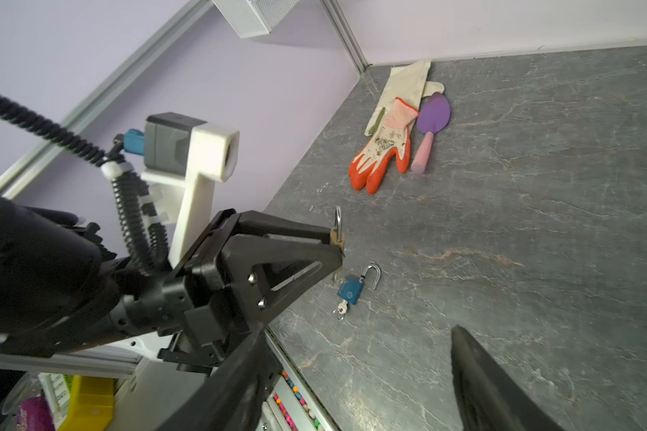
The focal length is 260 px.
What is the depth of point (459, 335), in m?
0.089
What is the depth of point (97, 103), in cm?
48.6
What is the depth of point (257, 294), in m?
0.184
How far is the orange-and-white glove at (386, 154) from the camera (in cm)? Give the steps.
Real size ≈ 20.3 cm
Edges: (364, 186), (418, 111)
Apparent size = √((418 − 364)² + (186 − 111)²) = 92 px
Depth = focal length × real size / apparent size = 260 × 20.3 / 92 = 57.4 cm
